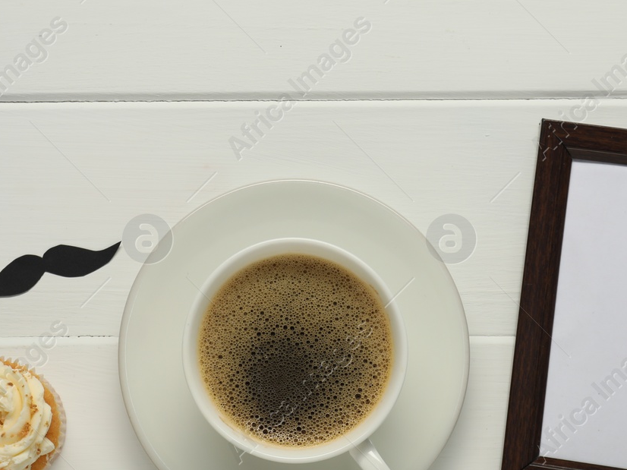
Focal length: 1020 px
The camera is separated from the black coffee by 41 centimeters.
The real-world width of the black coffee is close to 8 centimeters.
